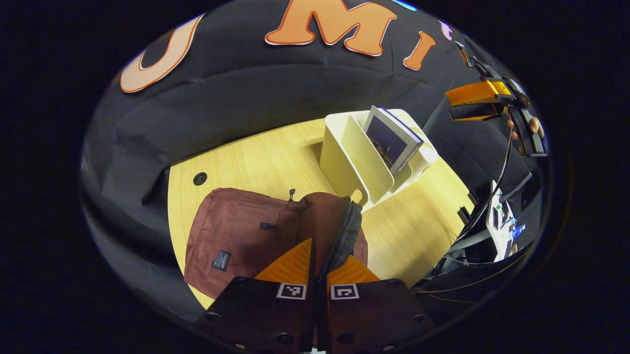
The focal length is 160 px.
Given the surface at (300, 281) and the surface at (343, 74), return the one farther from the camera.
the surface at (343, 74)
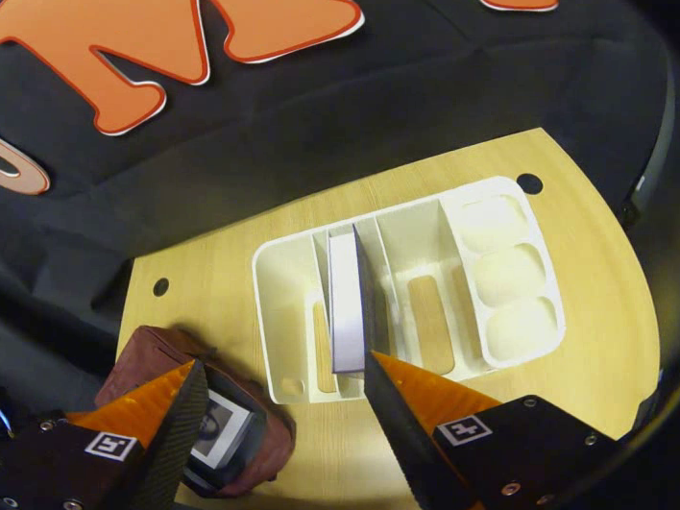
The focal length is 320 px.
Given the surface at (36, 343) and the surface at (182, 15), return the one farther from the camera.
the surface at (36, 343)
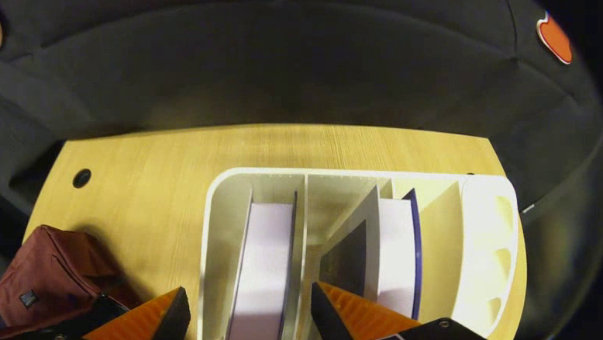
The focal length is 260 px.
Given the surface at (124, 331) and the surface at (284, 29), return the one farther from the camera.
the surface at (284, 29)
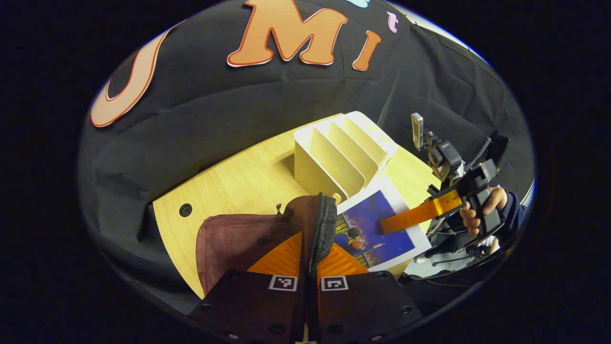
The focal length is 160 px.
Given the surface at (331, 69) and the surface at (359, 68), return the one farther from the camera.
the surface at (359, 68)
